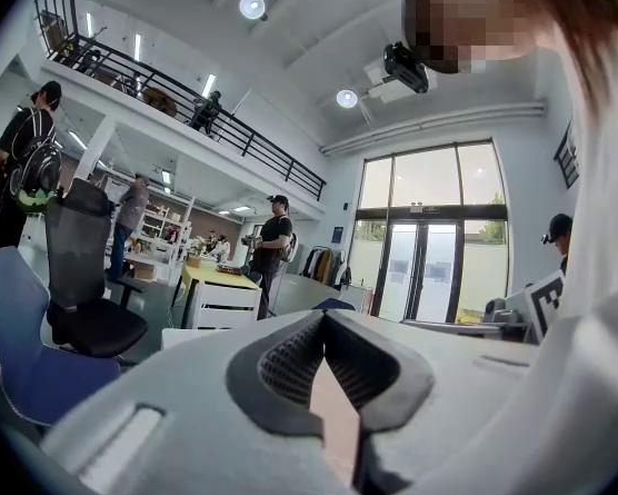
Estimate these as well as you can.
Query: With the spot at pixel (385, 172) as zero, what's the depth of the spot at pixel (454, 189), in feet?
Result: -4.2 feet
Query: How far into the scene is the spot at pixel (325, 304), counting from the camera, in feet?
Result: 4.6 feet
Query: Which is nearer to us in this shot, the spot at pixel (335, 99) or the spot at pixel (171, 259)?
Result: the spot at pixel (171, 259)
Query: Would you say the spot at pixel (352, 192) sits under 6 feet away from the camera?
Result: no
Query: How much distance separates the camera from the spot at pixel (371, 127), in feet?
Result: 12.6 feet
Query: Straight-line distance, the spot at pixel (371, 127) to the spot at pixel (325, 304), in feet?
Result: 15.9 feet
